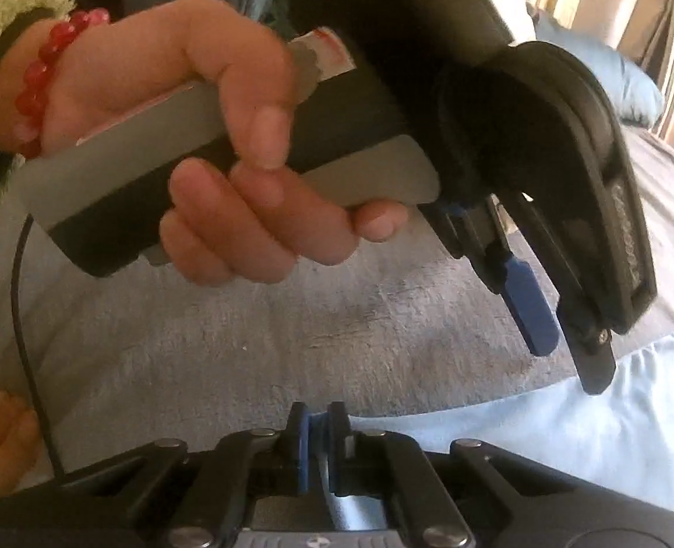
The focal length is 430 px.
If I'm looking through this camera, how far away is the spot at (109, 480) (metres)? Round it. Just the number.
0.07

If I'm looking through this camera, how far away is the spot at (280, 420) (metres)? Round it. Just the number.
0.18

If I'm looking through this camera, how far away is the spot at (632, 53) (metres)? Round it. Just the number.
1.18

